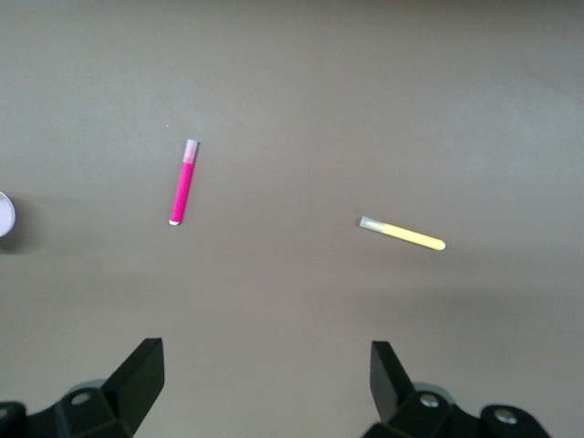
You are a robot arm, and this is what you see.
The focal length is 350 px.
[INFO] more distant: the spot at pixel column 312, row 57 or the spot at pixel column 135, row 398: spot at pixel column 312, row 57
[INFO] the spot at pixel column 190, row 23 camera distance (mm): 514
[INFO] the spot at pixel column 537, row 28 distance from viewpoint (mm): 499
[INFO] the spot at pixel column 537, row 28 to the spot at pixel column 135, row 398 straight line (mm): 645
